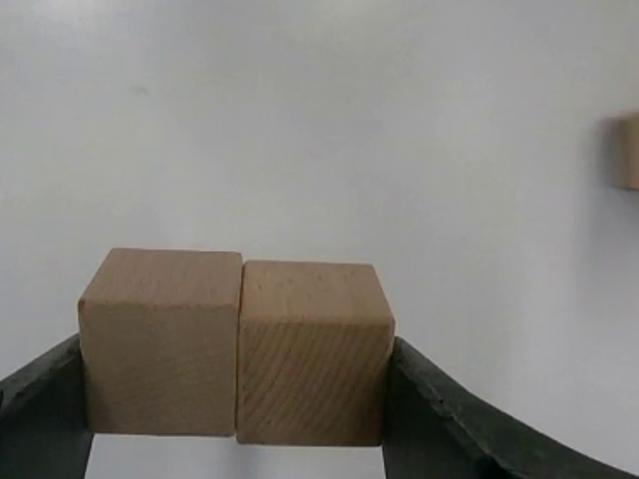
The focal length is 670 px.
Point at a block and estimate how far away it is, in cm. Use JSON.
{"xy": [318, 325], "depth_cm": 13.0}
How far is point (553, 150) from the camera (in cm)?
28.0
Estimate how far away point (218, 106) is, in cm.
26.9
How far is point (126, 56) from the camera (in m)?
0.263
